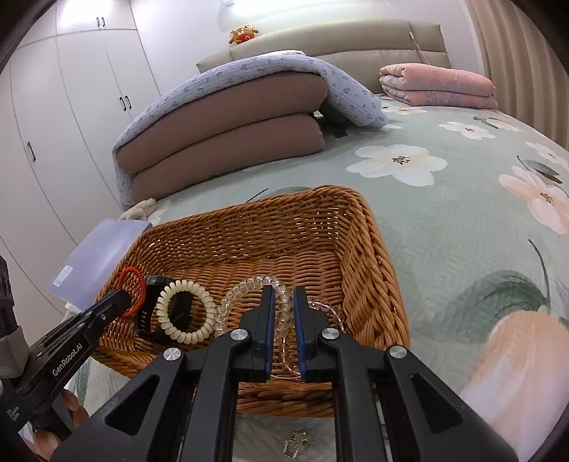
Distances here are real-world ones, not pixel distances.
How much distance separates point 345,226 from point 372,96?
1.522ft

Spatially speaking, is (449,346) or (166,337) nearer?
(449,346)

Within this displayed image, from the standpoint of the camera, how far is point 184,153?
1.664 feet

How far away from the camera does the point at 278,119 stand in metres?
0.467

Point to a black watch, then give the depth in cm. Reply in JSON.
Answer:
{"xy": [156, 284], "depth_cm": 17.3}

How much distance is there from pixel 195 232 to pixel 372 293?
0.681ft

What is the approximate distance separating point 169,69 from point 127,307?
2101 mm

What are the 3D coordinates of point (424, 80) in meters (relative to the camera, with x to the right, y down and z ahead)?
(0.650, -0.723, 0.654)

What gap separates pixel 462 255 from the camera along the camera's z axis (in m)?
0.166

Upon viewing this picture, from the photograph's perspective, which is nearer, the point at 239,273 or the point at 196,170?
the point at 239,273

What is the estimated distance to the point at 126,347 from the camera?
169mm

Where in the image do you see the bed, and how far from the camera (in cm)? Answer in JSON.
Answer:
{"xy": [462, 220], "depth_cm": 19.8}

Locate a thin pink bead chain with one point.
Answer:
[325, 309]

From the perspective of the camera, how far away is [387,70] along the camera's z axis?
87.4 centimetres

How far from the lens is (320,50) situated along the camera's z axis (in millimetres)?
1046

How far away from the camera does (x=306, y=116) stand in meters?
0.477

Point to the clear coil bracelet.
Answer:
(249, 286)

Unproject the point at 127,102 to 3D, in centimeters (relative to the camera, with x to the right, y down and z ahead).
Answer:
(-118.7, -102.2, 110.1)

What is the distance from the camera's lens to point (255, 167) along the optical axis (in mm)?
515

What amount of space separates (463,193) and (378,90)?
4.444 feet

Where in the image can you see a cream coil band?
[185, 309]

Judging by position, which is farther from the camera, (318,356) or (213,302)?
(213,302)
